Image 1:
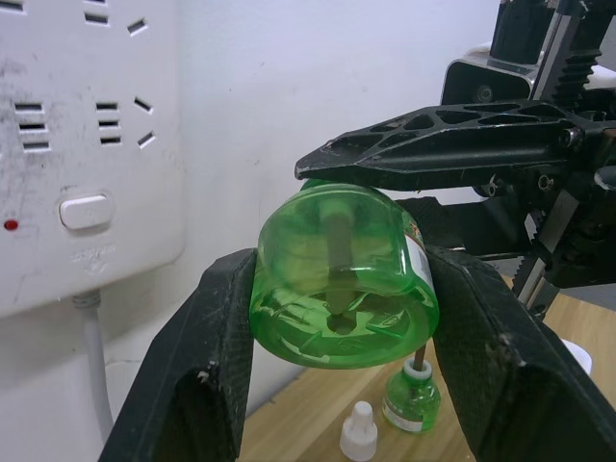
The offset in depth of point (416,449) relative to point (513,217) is 15.8 centimeters.
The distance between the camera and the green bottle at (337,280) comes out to 7.6 centimeters.
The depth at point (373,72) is 33.1 centimeters.
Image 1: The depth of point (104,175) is 14.6 centimeters.
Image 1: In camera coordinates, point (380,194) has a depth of 9.9 centimeters.
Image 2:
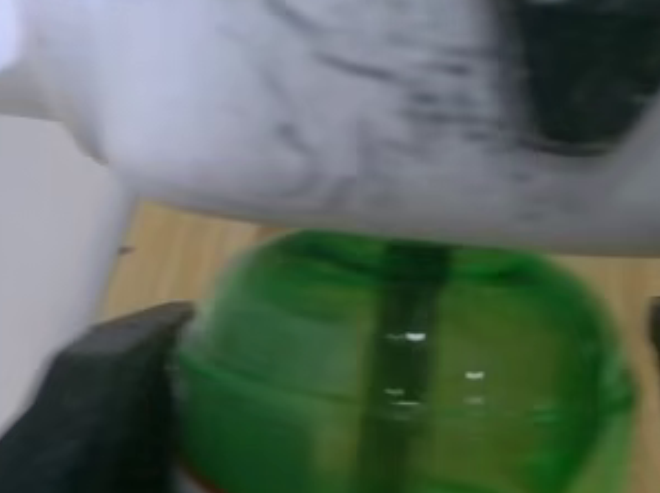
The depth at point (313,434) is 7.4 centimeters.
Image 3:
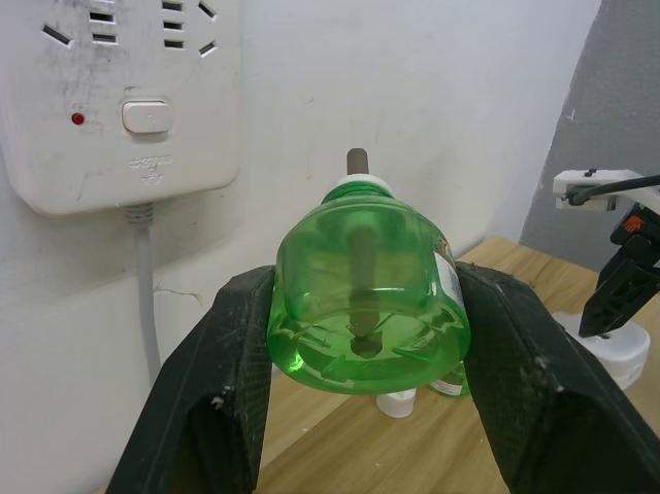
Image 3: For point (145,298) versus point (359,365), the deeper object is point (145,298).
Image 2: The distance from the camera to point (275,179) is 5.8 centimeters.
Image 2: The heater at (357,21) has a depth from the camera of 5.5 centimeters.
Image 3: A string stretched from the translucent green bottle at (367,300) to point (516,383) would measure 2.8 centimeters.
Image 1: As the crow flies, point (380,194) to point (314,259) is 3.0 centimeters.
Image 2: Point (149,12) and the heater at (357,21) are 1.4 centimeters apart.
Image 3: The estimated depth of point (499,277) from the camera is 8.0 centimeters.
